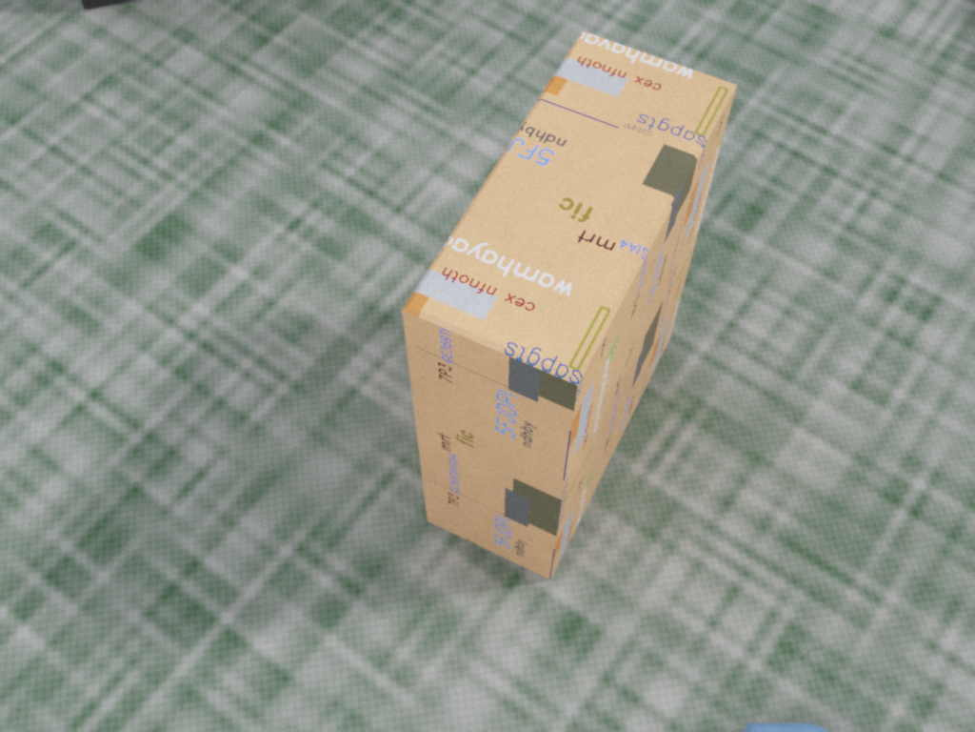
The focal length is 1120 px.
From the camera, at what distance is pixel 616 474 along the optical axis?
26.2 centimetres

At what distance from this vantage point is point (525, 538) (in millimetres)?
236

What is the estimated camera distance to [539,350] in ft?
0.576

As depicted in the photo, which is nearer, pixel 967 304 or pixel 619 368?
pixel 619 368

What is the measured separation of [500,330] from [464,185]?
5.35 inches

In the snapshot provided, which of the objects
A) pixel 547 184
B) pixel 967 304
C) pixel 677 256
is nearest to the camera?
pixel 547 184

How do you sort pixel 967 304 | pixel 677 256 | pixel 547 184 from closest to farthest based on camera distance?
pixel 547 184
pixel 677 256
pixel 967 304

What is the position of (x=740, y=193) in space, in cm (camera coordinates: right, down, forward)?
(6.8, -4.7, 30.4)

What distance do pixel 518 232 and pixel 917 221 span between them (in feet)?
0.517

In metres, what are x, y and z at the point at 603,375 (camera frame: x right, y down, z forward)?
(0.020, 0.002, 0.195)

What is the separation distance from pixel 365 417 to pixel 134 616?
0.068 meters

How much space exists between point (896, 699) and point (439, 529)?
104 mm

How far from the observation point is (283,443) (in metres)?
0.266

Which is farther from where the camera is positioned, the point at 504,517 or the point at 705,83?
the point at 504,517

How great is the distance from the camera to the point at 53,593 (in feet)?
0.812

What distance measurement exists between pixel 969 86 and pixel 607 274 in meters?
0.196

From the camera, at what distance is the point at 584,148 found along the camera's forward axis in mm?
196

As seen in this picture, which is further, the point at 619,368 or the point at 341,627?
the point at 341,627

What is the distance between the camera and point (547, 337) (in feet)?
0.579

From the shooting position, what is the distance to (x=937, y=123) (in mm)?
317

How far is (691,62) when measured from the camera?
0.329 meters

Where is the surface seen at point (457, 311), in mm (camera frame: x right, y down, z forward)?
(-5, -9, 179)

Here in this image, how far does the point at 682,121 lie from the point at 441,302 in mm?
57
